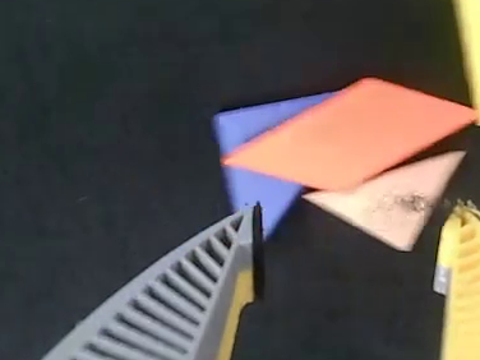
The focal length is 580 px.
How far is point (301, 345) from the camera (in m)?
0.188
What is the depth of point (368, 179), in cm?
17.2
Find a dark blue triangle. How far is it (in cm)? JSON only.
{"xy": [236, 130], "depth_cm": 17.7}
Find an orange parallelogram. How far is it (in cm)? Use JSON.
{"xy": [352, 132], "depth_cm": 16.6}
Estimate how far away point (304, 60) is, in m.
0.181
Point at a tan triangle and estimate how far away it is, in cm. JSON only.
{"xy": [391, 203], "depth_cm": 17.3}
